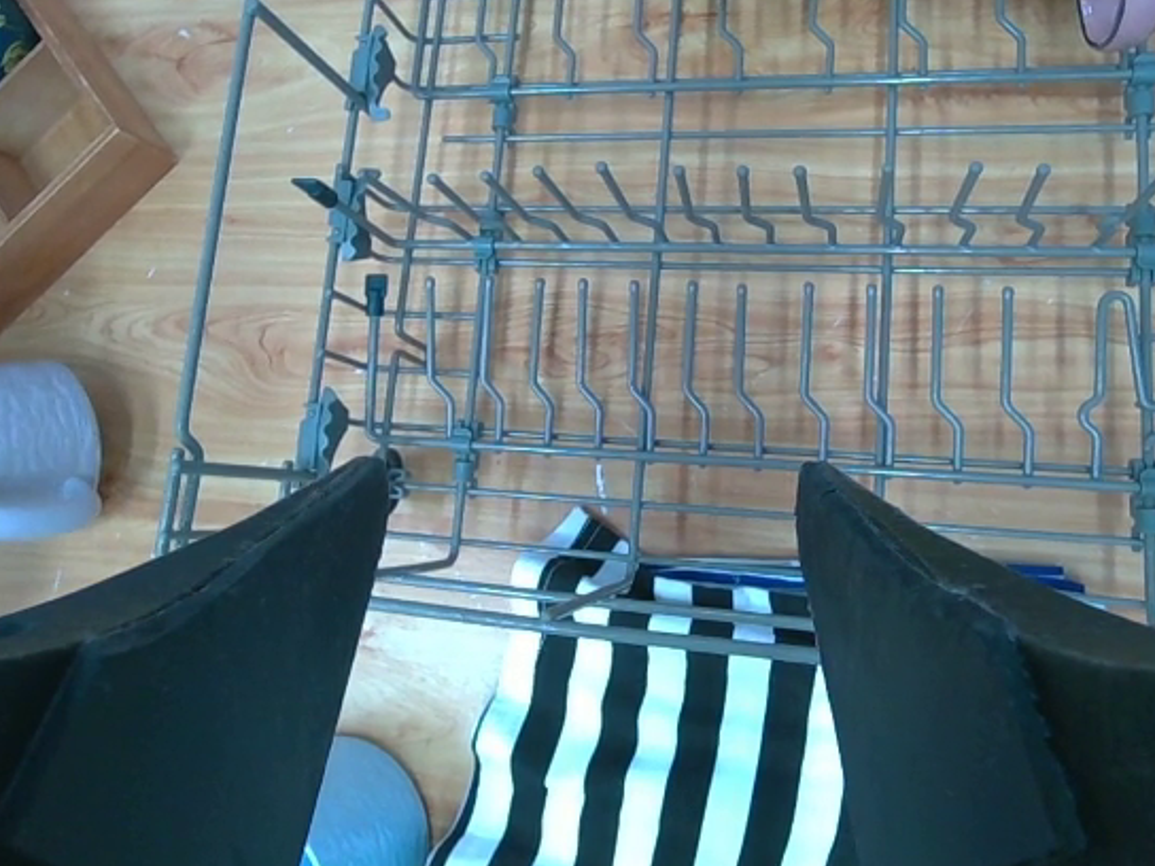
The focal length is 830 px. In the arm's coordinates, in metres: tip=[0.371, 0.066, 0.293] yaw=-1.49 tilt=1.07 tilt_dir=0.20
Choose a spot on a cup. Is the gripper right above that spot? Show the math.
Cup: pixel (24, 423)
Going straight down, the gripper lands at: (723, 514)
Error right in the image: about -0.372 m
Error up in the image: about 0.048 m
Image right, in the arm's axes = (cos(yaw), sin(yaw)) = (cos(-1.49), sin(-1.49)) = (0.081, -0.997)
Image up, in the arm's axes = (-sin(yaw), cos(yaw)) = (0.997, 0.081)
Move = error right * image right + error up * image up = -0.372 * (0.081, -0.997) + 0.048 * (0.997, 0.081) = (0.018, 0.375) m
New position = tip + move = (0.371, 0.066) + (0.018, 0.375) = (0.389, 0.441) m
Distance to move = sqrt(0.018^2 + 0.375^2) = 0.375 m
Lined up (within 0.02 m)? 0.375 >= 0.02, so no
